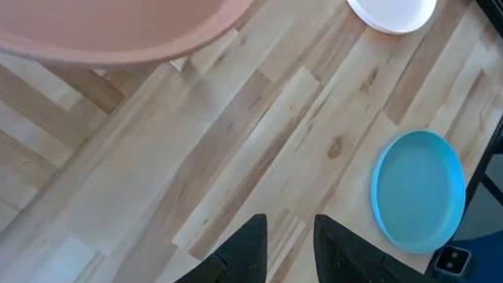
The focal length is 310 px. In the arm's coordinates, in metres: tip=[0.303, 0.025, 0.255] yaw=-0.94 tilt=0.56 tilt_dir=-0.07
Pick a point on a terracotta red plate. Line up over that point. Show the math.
Terracotta red plate: at (102, 32)
Where the gripper would land: (188, 206)
Offset right in the image ≈ -0.068 m
Offset up in the image ≈ 0.085 m
Image right, in the arm's axes = (cos(yaw), sin(yaw)) = (cos(-0.94), sin(-0.94)) = (0.590, -0.808)
Image up, in the arm's axes = (-sin(yaw), cos(yaw)) = (0.808, 0.590)
Move = offset right * image right + offset up * image up = -0.068 * (0.590, -0.808) + 0.085 * (0.808, 0.590) = (0.029, 0.105) m
Target = tip + move = (0.303, 0.025) + (0.029, 0.105) = (0.332, 0.130) m
Length of the move = sqrt(0.029^2 + 0.105^2) = 0.109 m
Lined up before the move (within 0.02 m)? 0.109 >= 0.02, so no
